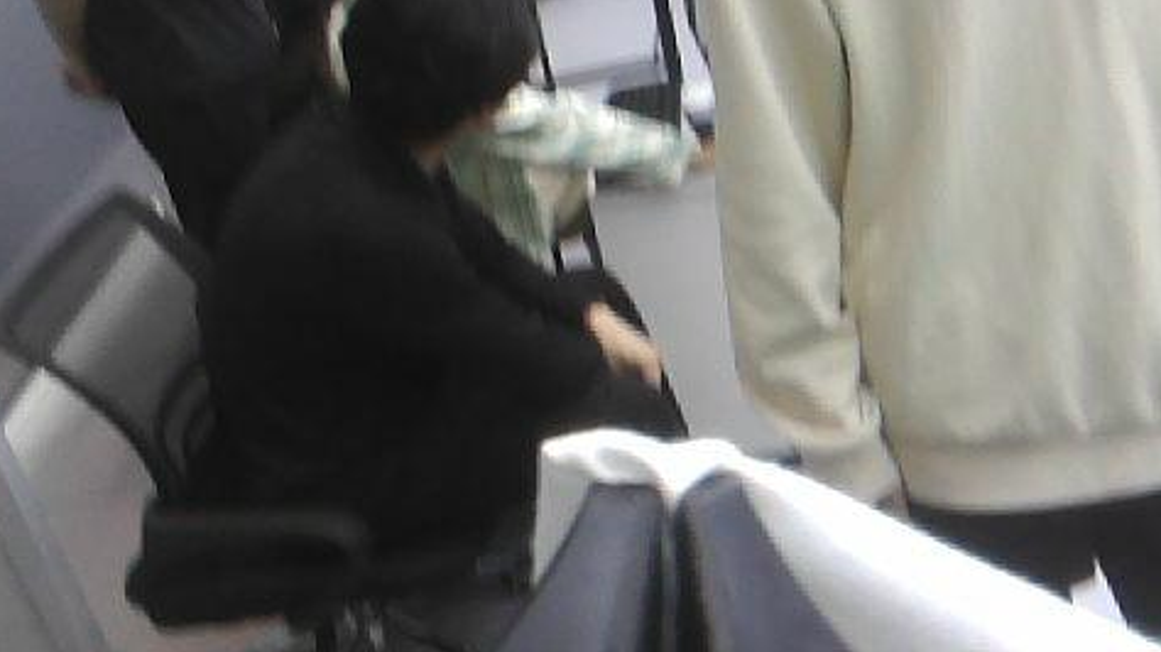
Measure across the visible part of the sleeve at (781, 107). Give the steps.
Physical size: about 9.6 cm
Endpoints: (715, 116), (849, 99)
Size in the image = sqrt((849 - 715)^2 + (116 - 99)^2) = 135 px
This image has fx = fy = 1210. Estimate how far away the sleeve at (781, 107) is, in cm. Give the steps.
Distance from the camera = focal length * physical size / size in the image = 1210 * 9.6 / 135 = 86.0 cm
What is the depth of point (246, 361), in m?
1.455
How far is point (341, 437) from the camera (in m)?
1.533
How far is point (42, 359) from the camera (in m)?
1.409
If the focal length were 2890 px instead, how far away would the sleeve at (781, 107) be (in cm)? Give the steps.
Distance from the camera = focal length * physical size / size in the image = 2890 * 9.6 / 135 = 205.5 cm
